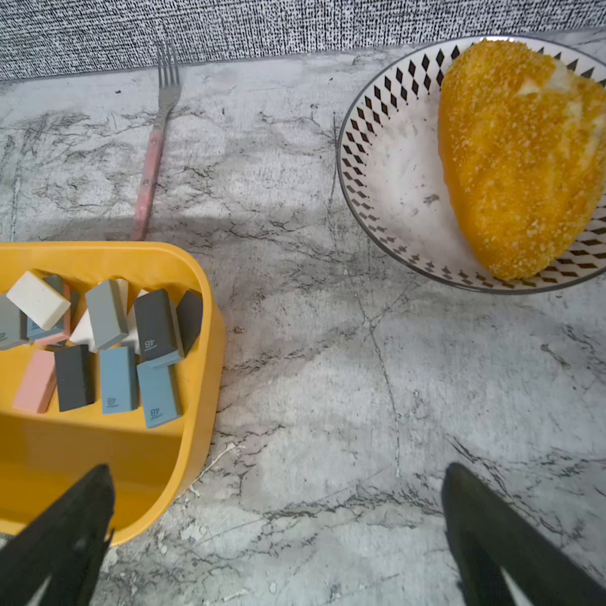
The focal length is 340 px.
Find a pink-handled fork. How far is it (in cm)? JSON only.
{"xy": [167, 70], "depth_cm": 39.2}
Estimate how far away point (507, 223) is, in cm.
19.4
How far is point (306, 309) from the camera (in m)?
0.262
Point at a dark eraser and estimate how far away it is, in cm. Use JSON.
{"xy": [73, 362], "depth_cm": 26.4}
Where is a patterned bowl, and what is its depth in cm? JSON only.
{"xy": [390, 165], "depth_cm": 28.3}
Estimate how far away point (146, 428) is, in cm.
25.1
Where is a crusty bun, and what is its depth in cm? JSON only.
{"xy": [524, 116], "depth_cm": 19.2}
